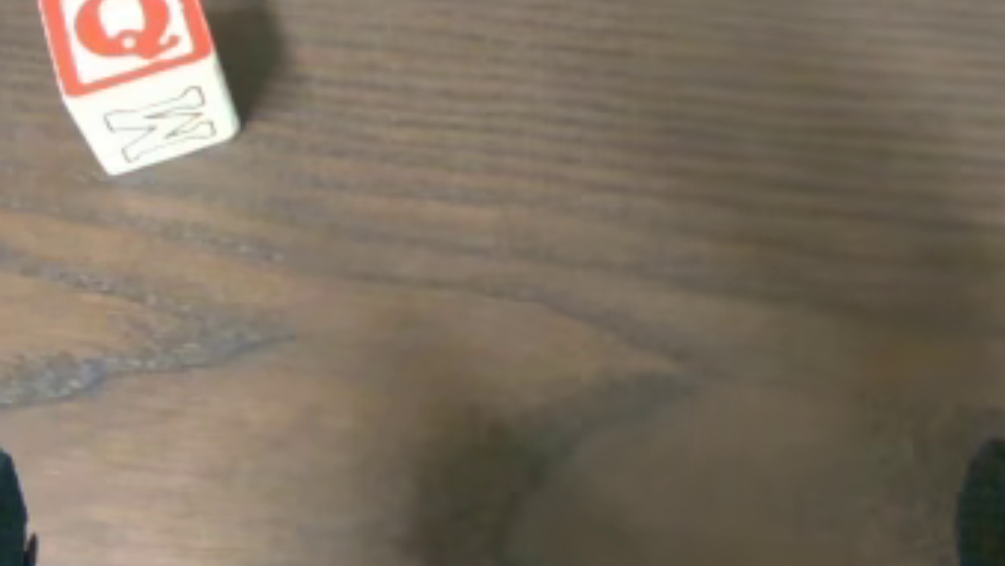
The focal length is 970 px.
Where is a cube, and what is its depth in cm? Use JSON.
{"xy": [125, 28], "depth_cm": 18.9}
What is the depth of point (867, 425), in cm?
18.8
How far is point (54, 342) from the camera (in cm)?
18.9
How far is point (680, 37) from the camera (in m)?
0.231
